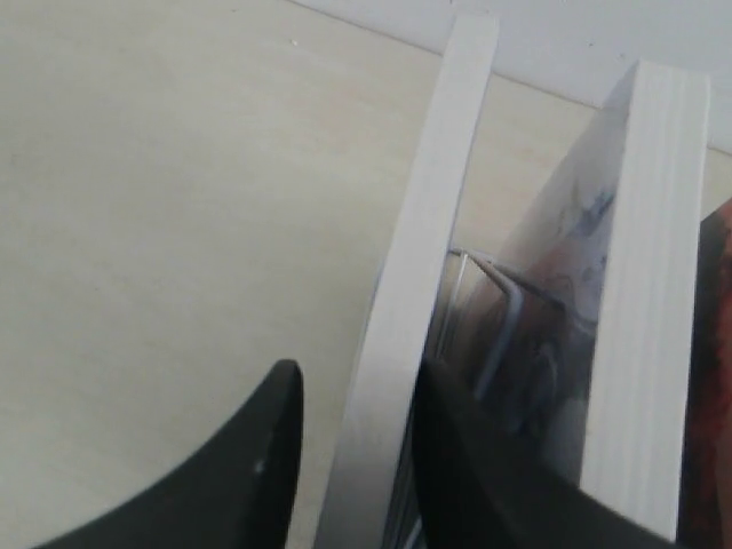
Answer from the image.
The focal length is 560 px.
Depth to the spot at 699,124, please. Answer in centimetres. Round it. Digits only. 13
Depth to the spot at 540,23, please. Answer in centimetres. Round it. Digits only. 35
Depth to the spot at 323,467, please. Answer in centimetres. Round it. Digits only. 29
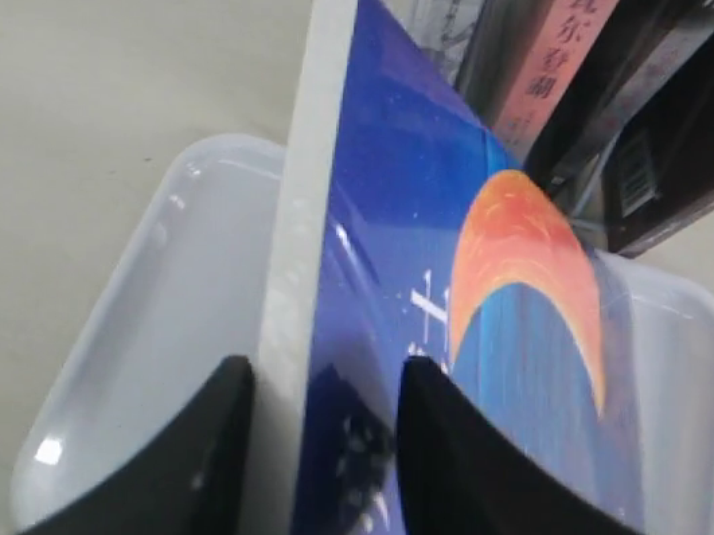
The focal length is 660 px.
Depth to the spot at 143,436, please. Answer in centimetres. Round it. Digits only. 9
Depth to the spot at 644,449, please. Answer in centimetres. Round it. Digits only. 28
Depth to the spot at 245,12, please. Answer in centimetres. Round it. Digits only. 35
